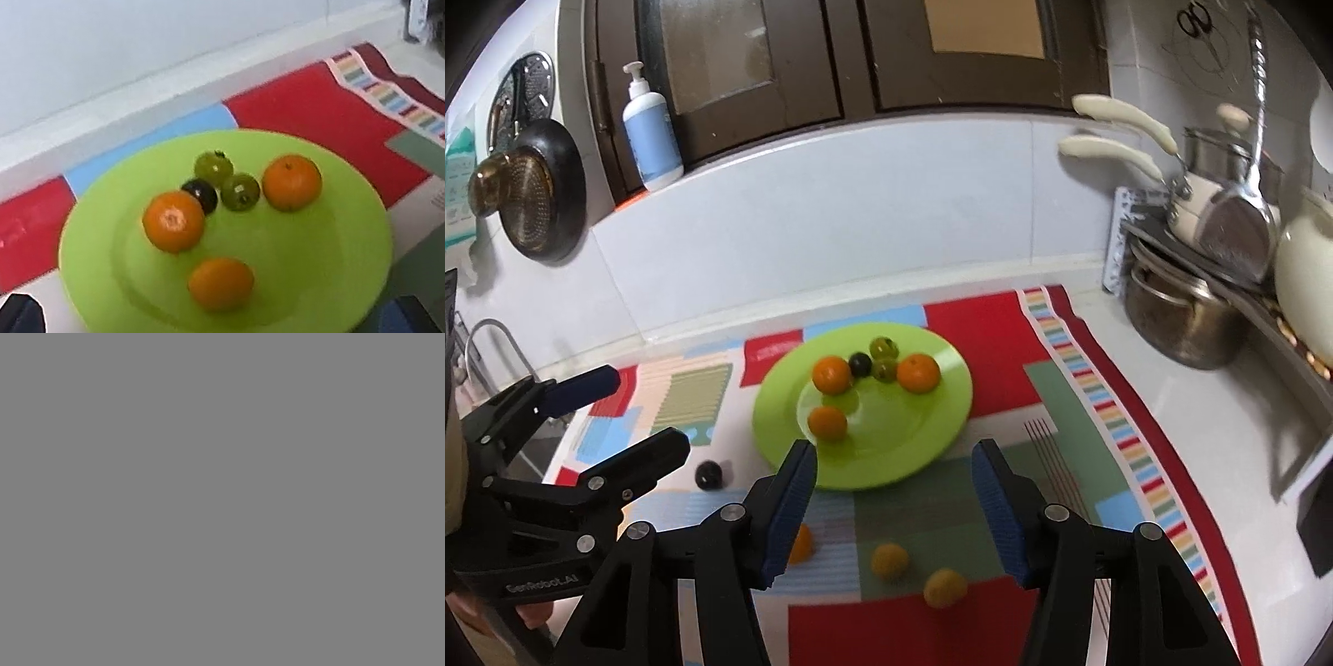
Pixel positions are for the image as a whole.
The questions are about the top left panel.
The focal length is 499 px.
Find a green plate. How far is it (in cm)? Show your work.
Location: (332, 267)
Edge pixels: (57, 266), (392, 242)
Size in the image = √((392 - 57)² + (266 - 242)²) = 336 px
True size ≈ 21.5 cm
Depth = focal length × true size / size in the image = 499 × 21.5 / 336 = 31.9 cm
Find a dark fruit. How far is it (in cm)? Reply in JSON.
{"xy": [200, 194], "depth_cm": 34.5}
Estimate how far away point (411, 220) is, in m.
0.339
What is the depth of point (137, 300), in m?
0.295
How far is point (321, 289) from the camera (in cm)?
28.8
